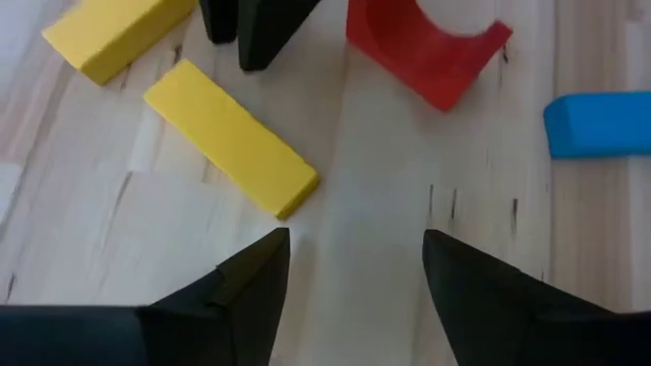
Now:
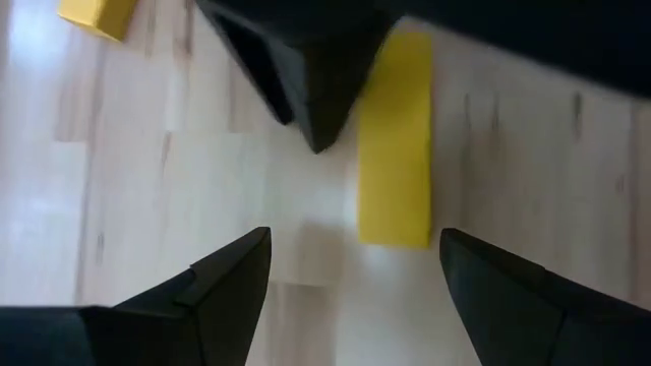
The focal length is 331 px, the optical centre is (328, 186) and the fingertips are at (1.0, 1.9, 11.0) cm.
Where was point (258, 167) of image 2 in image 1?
[228, 221]
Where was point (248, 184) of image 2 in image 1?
[215, 237]
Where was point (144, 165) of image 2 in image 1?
[94, 202]
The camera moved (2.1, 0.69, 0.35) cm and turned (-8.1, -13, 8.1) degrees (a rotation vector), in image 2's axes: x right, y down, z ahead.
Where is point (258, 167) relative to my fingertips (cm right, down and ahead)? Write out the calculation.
Match in image 1: (228, 221)
Lens distortion: small
Without the rotation = (228, 221) rotated by (8.1, 13, -8.1) degrees = (309, 182)
Shift in x = 309 - 258 = 51 px
Pixels from centre = 309 - 328 = -19 px
Depth = (focal length * move right - pixels from centre * move ahead) / shift = (331 * 2.1 - (-19) * 0.35) / 51 = (695.1 - (-6.65)) / 51 = 701.75 / 51 = 13.8 cm
Right of the camera = (x - centre x) * depth / focal length = (258 - 328) * 13.8 / 331 = -2.9 cm
Down from the camera = (y - centre y) * depth / focal length = (167 - 186) * 13.8 / 331 = -0.8 cm
Offset = (right, down, depth) - fingertips = (-2.9, -0.8, 13.8) - (1.0, 1.9, 11.0) = (-3.9, -2.7, 2.8) cm
Would the fingertips close on that exact spot? no
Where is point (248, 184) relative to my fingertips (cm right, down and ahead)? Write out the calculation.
Match in image 1: (215, 237)
Lens distortion: small
Without the rotation = (215, 237) rotated by (8.1, 13, -8.1) degrees = (299, 198)
Shift in x = 299 - 248 = 51 px
Pixels from centre = 299 - 328 = -29 px
Depth = (focal length * move right - pixels from centre * move ahead) / shift = (331 * 2.1 - (-29) * 0.35) / 51 = (695.1 - (-10.15)) / 51 = 705.25 / 51 = 13.8 cm
Right of the camera = (x - centre x) * depth / focal length = (248 - 328) * 13.8 / 331 = -3.3 cm
Down from the camera = (y - centre y) * depth / focal length = (184 - 186) * 13.8 / 331 = -0.1 cm
Offset = (right, down, depth) - fingertips = (-3.3, -0.1, 13.8) - (1.0, 1.9, 11.0) = (-4.3, -2.0, 2.8) cm
Would the fingertips close on that exact spot? no
